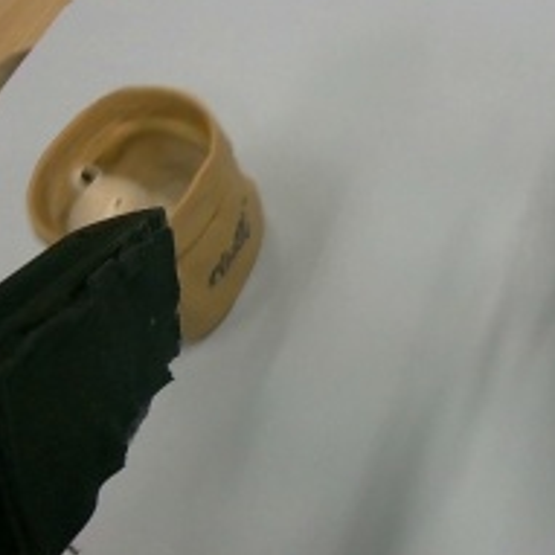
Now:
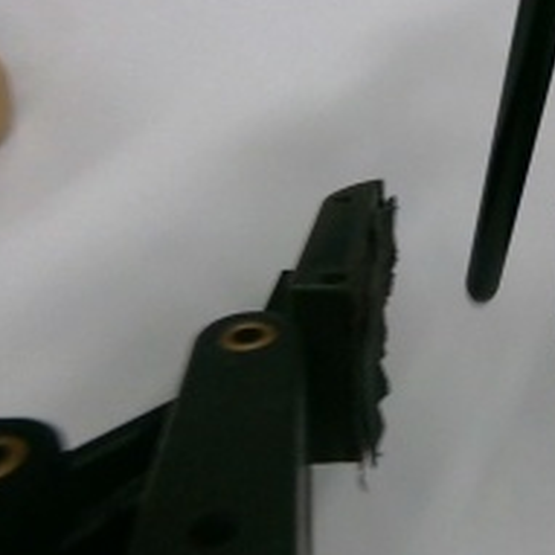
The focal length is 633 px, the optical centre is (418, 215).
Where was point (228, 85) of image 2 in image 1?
[385, 117]
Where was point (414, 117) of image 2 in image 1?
[533, 89]
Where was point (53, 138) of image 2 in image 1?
[293, 212]
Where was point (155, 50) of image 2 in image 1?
[318, 107]
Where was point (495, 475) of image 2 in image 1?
out of view
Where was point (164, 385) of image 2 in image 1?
[462, 364]
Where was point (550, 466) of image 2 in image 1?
out of view
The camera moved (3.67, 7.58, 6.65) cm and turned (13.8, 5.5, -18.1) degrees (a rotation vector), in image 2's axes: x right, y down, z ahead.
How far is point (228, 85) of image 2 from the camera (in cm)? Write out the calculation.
In image 1: (385, 117)
Lens distortion: small
With the camera's turn undone = (385, 117) rotated by (-13.8, -5.5, 18.1) degrees = (333, 253)
Shift in y = 253 - 85 = 168 px
Pixels from centre = 253 - 215 = 38 px
Depth = (focal length * move down - pixels from centre * move ahead) / shift = (633 * 7.58 - 38 * 6.65) / 168 = (4798.14 - 252.7) / 168 = 4545.44 / 168 = 27.1 cm
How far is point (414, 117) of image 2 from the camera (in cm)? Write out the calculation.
In image 1: (533, 89)
Lens distortion: small
With the camera's turn undone = (533, 89) rotated by (-13.8, -5.5, 18.1) degrees = (480, 273)
Shift in y = 273 - 117 = 156 px
Pixels from centre = 273 - 215 = 58 px
Depth = (focal length * move down - pixels from centre * move ahead) / shift = (633 * 7.58 - 58 * 6.65) / 156 = (4798.14 - 385.7) / 156 = 4412.44 / 156 = 28.3 cm
